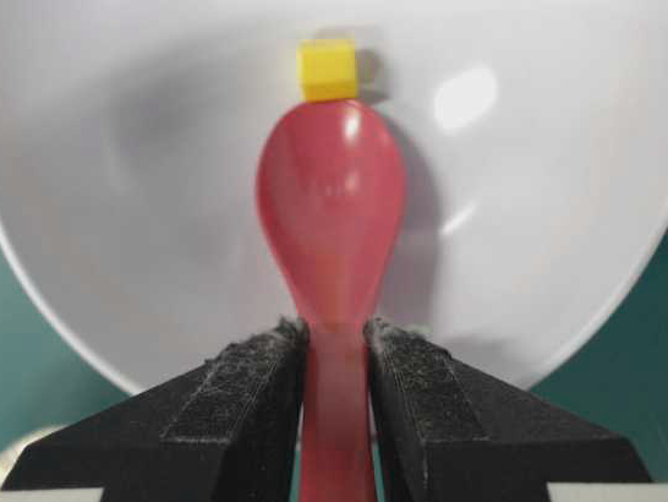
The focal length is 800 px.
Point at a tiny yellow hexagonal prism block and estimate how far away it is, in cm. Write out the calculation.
Pixel: (328, 69)
Opposite edges: (325, 40), (330, 101)
Apparent size = √((330 - 325)² + (101 - 40)²) = 61 px
Actual size ≈ 1.6 cm
Distance from the camera = focal length · actual size / apparent size = 800 · 1.6 / 61 = 21.0 cm
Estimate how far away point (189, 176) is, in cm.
21.4
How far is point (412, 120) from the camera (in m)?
0.220
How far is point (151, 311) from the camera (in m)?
0.192
